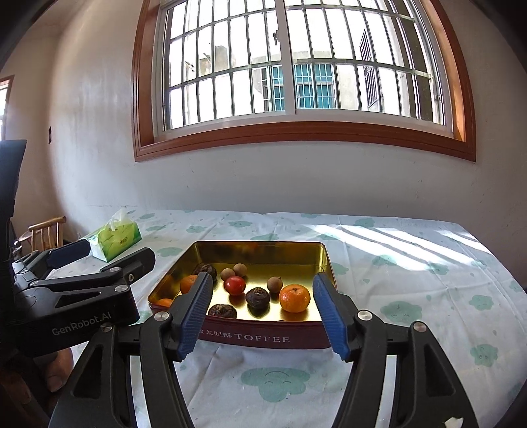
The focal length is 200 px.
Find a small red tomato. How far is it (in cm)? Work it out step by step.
Location: (235, 284)
Opposite edges: (223, 285), (245, 285)
Span in the image = 245 - 223 = 22 px
True span ≈ 3.3 cm
Depth = focal length · true span / span in the image = 200 · 3.3 / 22 = 30.0 cm
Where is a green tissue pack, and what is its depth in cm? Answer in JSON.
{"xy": [119, 233], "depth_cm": 42.7}
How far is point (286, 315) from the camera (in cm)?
25.3
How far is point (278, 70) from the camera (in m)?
0.729
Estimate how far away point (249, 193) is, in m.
0.752
